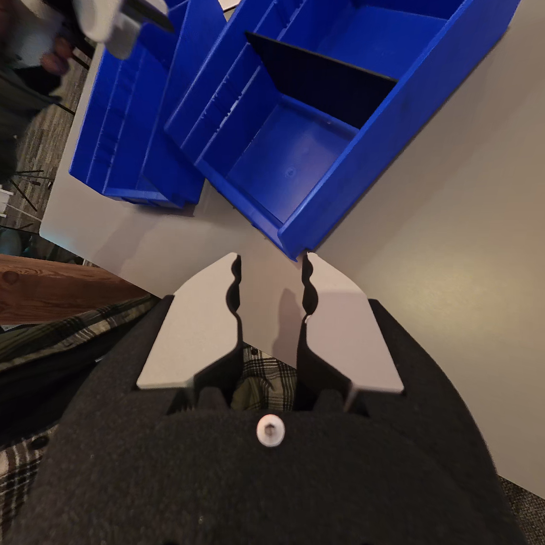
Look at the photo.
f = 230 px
Question: How distant is point (131, 104) from point (43, 287) (millimetres)? Leave out the unit.
Answer: 656

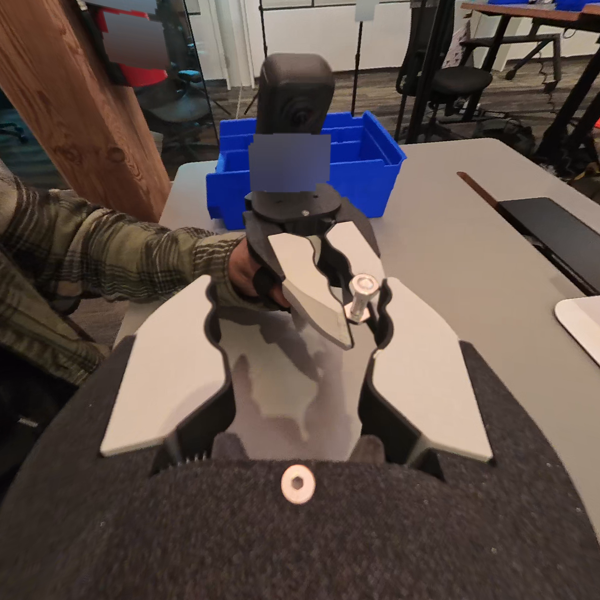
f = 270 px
Question: How distant is point (542, 160) from point (545, 415) (millimetres)? Leave out the unit.
Answer: 2655

